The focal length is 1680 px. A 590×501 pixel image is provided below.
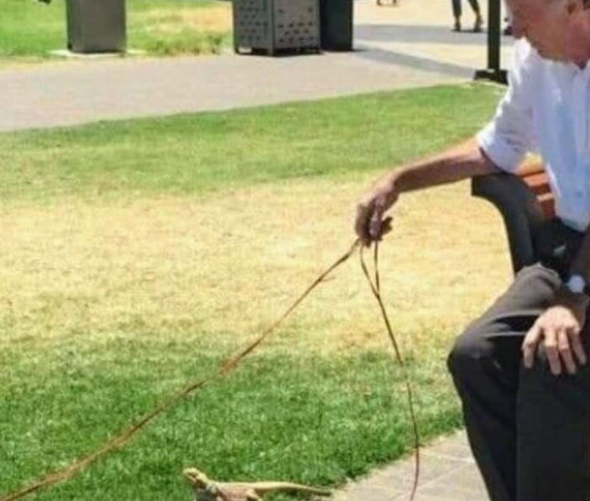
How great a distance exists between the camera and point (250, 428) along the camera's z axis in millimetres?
5152

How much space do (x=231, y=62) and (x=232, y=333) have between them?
12.9m

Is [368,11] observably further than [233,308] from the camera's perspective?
Yes

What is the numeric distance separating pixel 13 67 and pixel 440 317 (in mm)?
12705

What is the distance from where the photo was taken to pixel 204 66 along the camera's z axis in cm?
1849

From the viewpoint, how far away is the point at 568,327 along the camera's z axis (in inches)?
138

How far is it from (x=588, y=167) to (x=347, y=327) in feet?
9.50

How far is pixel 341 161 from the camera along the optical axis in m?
11.0

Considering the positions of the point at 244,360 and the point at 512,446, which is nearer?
the point at 512,446

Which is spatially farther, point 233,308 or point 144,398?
point 233,308

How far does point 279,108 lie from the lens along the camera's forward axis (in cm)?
1417

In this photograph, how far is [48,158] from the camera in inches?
447

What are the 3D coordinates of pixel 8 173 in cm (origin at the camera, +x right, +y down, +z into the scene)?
(-182, -49, 1066)

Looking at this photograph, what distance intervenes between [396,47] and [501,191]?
17.1 m

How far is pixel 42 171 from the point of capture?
1077 centimetres

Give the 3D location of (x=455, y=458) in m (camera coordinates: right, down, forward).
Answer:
(0.47, 0.60, 4.87)

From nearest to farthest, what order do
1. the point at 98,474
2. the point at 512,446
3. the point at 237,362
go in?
1. the point at 512,446
2. the point at 98,474
3. the point at 237,362

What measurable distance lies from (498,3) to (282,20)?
3.96 metres

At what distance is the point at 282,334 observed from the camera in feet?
21.1

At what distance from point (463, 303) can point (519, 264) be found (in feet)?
9.61

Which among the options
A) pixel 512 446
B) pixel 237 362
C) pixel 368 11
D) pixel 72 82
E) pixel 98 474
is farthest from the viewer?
pixel 368 11

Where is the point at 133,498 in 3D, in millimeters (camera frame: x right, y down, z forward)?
(-434, 665, 4504)

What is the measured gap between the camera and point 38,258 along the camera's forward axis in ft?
26.1
